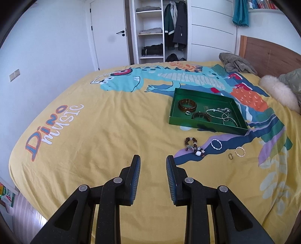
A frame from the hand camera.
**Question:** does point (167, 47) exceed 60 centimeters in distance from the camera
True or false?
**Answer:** True

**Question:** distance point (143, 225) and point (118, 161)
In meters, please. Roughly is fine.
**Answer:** 0.18 meters

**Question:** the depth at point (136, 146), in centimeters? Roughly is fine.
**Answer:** 33 centimeters

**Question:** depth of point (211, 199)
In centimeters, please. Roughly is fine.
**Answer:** 6 centimeters

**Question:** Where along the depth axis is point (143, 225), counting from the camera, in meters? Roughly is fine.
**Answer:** 0.18 meters

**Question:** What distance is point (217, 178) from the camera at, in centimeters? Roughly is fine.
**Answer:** 24 centimeters

